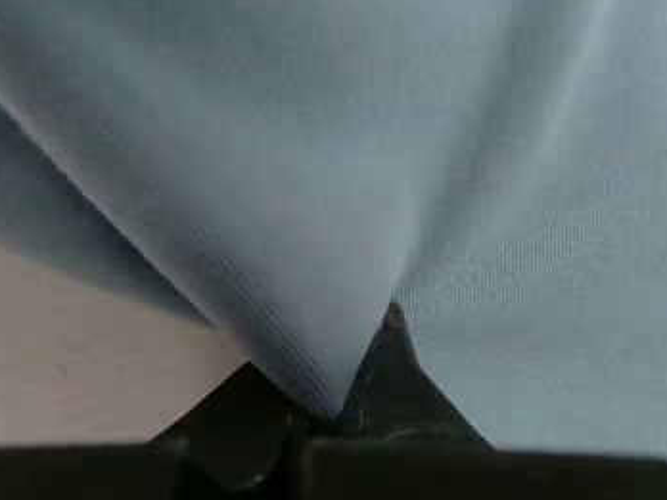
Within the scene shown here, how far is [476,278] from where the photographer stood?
164mm

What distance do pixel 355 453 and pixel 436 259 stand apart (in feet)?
0.401

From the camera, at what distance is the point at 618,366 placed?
7.94 inches

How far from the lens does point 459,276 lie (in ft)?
0.531

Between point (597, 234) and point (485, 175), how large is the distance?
0.041 metres

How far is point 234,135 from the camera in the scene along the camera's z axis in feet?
0.397

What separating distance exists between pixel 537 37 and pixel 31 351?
113 mm

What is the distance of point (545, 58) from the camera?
0.494 feet

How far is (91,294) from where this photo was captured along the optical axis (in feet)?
0.445

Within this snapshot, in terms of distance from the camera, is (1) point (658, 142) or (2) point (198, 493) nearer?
(2) point (198, 493)

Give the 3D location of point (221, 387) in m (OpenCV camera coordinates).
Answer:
(-0.015, 0.018, 0.100)

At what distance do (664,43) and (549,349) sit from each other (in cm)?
7.8

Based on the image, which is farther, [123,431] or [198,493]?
[123,431]

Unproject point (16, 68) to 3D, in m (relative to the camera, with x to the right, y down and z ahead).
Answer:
(-0.041, -0.024, 0.099)

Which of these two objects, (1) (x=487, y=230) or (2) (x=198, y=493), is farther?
(1) (x=487, y=230)

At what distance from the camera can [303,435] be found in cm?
8.5

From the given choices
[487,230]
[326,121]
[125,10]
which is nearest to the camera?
[125,10]

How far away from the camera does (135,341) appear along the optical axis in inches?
5.63

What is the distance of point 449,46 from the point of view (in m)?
0.140

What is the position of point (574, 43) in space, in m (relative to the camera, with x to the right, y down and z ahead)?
(0.050, -0.043, 0.153)

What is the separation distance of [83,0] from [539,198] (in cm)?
10.2

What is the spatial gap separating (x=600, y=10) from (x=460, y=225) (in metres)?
0.054

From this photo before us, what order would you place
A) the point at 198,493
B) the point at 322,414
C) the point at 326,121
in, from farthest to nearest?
the point at 326,121, the point at 322,414, the point at 198,493
